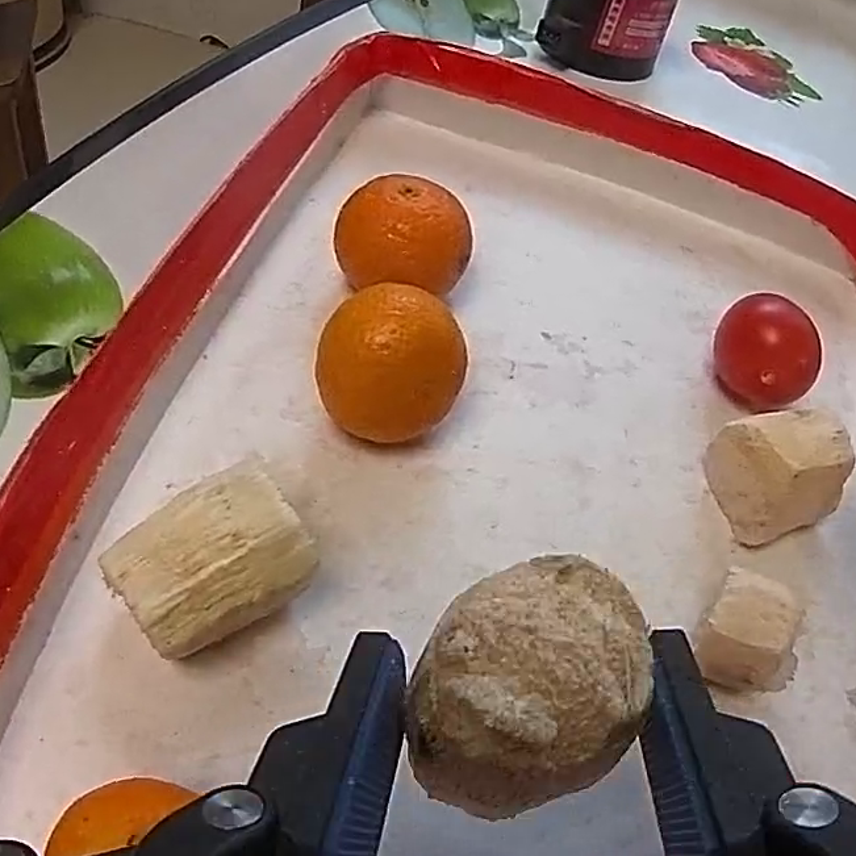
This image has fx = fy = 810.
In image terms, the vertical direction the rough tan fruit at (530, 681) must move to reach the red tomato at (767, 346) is up.
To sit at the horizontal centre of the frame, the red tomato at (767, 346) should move left.
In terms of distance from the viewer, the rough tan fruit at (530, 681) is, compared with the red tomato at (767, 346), closer.
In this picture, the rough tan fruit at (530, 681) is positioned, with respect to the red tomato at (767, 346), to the left.
